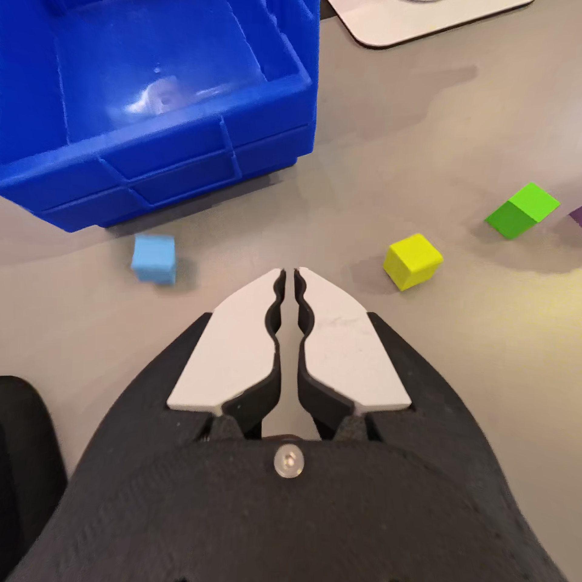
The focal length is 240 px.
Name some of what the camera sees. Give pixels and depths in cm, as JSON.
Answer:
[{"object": "light blue cube", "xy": [154, 263], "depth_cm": 17.5}, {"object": "large blue plastic bin", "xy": [188, 163], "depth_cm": 16.8}, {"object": "purple cube", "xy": [576, 215], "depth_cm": 19.5}, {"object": "green cube", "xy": [523, 211], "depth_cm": 17.5}, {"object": "yellow cube", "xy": [412, 261], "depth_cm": 16.6}]

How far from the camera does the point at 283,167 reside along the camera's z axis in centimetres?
22.6

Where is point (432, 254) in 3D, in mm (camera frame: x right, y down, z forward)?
(97, -25, 167)

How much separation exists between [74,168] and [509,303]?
12.05 inches

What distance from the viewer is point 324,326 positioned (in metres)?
0.09

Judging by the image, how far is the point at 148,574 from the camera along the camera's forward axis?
3.7 centimetres

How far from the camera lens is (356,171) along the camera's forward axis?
0.736 ft

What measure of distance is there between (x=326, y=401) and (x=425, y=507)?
29mm

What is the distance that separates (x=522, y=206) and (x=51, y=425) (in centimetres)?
36.9

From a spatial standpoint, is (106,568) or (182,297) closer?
(106,568)

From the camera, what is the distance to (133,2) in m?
0.27

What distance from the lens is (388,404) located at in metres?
0.06

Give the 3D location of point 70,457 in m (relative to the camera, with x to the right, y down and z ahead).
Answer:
(-0.149, 0.113, 0.165)

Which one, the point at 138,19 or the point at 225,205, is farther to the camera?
the point at 138,19

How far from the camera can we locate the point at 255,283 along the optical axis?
0.11 m

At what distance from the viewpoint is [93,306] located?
0.20 m

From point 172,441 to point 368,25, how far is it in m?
0.42

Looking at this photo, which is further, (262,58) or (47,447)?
(262,58)
